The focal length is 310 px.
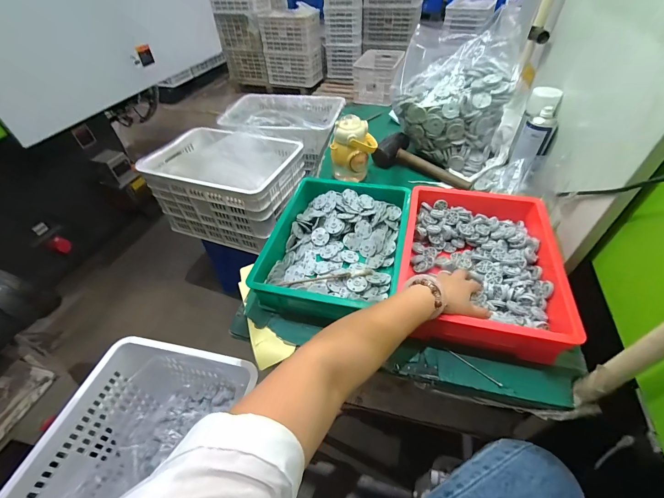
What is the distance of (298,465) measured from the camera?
0.778 ft

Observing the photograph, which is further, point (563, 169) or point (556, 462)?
point (563, 169)

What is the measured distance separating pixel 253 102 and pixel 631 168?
1579mm

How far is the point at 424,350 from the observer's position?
0.526 m

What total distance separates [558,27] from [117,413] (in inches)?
63.87

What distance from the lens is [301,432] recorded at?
275 millimetres

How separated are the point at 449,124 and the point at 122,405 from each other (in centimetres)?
109.7

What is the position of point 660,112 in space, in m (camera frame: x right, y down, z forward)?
(0.471, -0.195, 0.438)

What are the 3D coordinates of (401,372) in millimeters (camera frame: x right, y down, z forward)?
(115, 205, 505)

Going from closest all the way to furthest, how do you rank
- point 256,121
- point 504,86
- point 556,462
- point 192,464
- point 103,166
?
point 192,464 → point 556,462 → point 504,86 → point 256,121 → point 103,166

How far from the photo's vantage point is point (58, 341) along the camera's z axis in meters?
1.465

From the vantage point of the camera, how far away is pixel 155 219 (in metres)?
1.988

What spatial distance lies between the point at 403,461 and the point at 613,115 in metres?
1.138

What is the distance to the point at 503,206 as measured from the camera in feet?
2.262

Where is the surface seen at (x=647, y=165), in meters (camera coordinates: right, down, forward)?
(0.469, -0.123, 0.454)

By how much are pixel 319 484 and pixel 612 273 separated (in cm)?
105.1

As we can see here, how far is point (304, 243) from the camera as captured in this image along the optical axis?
2.270 feet

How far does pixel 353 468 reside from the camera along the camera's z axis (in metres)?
1.060

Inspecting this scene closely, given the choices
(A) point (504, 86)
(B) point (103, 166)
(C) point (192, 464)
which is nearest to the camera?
(C) point (192, 464)

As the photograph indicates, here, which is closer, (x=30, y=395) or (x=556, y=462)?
(x=556, y=462)

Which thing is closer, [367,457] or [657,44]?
[657,44]

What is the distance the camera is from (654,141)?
1.448 feet

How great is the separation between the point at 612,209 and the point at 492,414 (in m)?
0.482
